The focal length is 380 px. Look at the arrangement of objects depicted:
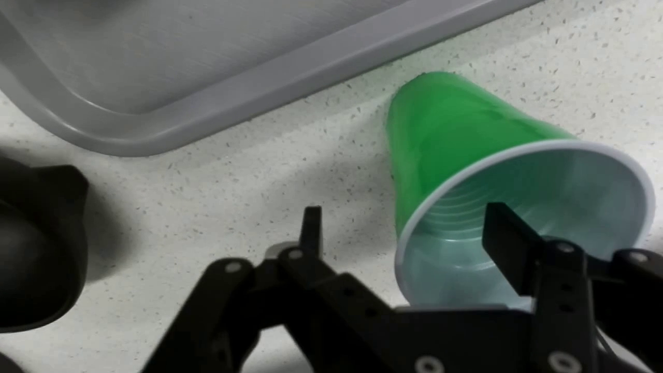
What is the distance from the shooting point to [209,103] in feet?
0.694

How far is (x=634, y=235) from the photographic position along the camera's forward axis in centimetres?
14.0

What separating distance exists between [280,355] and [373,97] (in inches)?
10.92

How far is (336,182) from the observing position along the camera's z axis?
0.854ft

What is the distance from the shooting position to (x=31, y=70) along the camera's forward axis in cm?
19.8

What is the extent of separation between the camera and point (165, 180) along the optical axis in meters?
0.251

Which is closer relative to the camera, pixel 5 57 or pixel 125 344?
pixel 5 57

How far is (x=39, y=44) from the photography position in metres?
0.197

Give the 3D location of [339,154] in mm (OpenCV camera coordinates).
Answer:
(3, -18, 248)

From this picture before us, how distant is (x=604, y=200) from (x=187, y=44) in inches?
8.14

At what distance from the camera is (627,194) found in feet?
0.436

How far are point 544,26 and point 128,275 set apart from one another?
33.4 cm

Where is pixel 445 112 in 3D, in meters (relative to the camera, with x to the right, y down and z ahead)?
(0.048, -0.030, 0.164)

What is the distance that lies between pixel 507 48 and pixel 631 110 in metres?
0.100

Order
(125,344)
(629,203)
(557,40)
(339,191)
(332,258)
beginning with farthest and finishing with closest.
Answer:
(125,344)
(332,258)
(339,191)
(557,40)
(629,203)

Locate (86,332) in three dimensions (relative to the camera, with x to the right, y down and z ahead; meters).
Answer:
(-0.221, 0.133, 0.336)

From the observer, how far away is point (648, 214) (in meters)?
0.131

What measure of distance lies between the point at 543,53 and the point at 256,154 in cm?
18.2

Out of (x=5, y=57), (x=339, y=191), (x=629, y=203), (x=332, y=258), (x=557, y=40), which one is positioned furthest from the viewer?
(x=332, y=258)

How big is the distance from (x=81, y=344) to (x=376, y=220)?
0.295m

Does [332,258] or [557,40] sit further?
[332,258]

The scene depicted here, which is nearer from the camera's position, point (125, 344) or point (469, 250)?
point (469, 250)

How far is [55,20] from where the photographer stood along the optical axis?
19.1 cm
